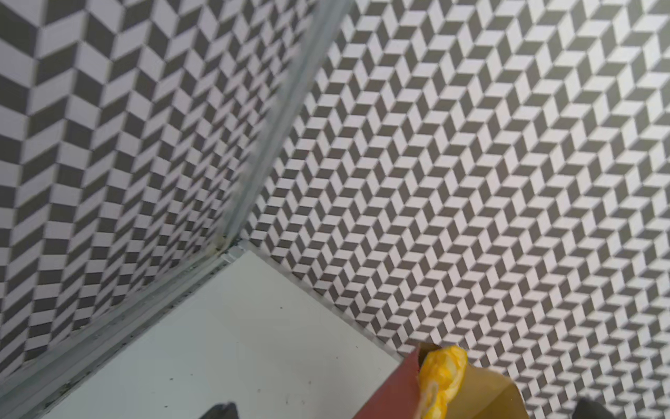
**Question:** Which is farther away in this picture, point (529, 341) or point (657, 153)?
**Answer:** Point (529, 341).

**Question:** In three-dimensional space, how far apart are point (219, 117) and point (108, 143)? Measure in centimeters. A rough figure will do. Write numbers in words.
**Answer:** Fourteen centimetres.

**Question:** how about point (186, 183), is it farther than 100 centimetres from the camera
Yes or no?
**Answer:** No.

